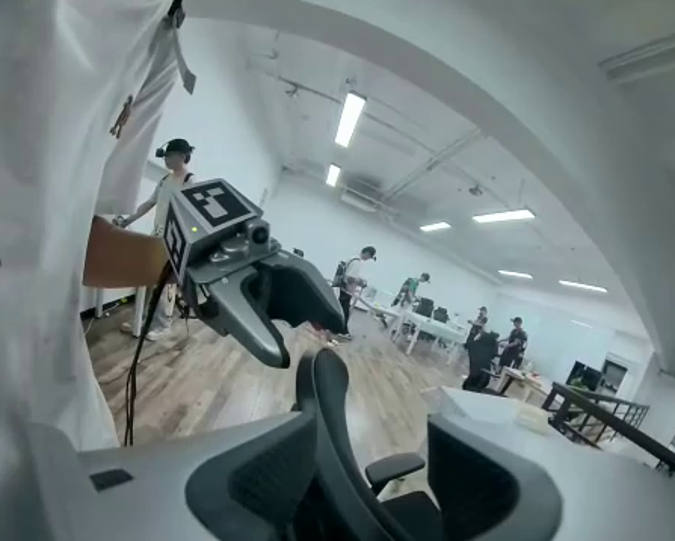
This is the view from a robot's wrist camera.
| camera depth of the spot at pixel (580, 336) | 125.5 inches |
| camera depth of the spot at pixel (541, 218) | 131.8 inches |
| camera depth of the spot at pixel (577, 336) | 128.5 inches |
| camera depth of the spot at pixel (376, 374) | 107.3 inches |
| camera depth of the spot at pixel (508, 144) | 35.5 inches |
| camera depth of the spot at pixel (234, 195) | 9.7 inches |
